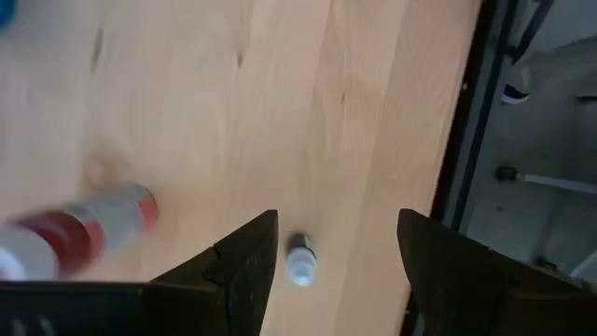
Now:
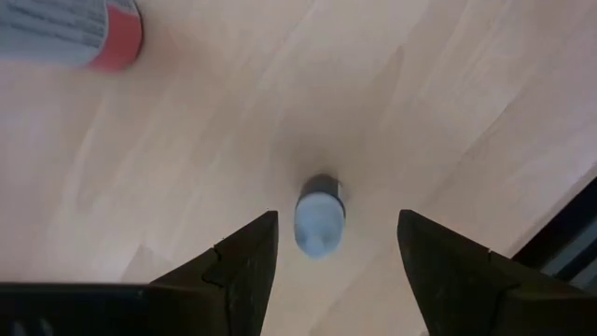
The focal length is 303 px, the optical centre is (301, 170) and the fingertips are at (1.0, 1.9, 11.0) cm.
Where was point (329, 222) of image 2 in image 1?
[306, 265]
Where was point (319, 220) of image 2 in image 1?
[301, 265]
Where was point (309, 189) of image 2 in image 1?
[290, 247]
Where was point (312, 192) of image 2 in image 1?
[291, 249]
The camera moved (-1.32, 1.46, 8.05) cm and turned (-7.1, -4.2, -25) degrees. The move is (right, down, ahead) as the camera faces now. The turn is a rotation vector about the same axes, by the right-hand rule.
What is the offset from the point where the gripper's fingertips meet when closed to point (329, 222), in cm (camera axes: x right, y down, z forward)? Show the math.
In image 1: (306, 265)
Lens distortion: small
With the camera's turn undone = (306, 265) rotated by (7.1, 4.2, 25) degrees = (296, 224)
Shift in x = 296 - 329 = -33 px
Pixels from centre = 296 - 301 = -5 px
Depth = (focal length * move right - pixels from centre * move ahead) / shift = (303 * (-1.32) - (-5) * 8.05) / (-33) = (-399.96 - (-40.25)) / (-33) = -359.71 / (-33) = 10.9 cm
Right of the camera = (x - centre x) * depth / focal length = (329 - 301) * 10.9 / 303 = 1.0 cm
Down from the camera = (y - centre y) * depth / focal length = (222 - 170) * 10.9 / 303 = 1.9 cm
Offset = (right, down, depth) - fingertips = (1.0, 1.9, 10.9) - (1.0, 1.9, 11.0) = (0.0, 0.0, -0.1) cm
Is that point where the fingertips would close? yes
